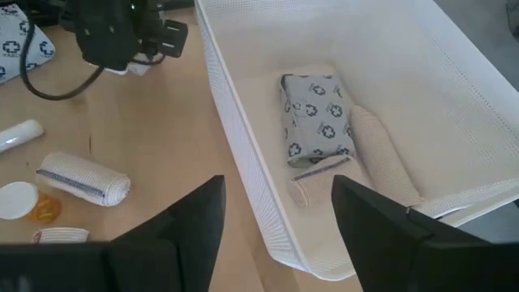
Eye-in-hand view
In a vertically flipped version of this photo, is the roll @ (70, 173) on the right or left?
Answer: left
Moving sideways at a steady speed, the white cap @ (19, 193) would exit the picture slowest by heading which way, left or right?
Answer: right
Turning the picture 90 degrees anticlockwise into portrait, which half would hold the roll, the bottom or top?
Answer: bottom
